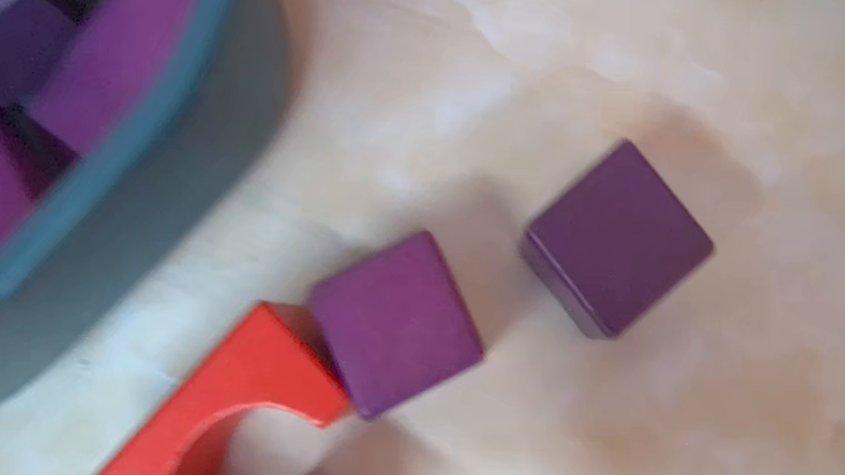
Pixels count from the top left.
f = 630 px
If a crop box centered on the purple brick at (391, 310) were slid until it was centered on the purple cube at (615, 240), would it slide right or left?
right
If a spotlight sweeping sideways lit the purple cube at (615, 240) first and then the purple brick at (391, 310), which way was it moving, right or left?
left
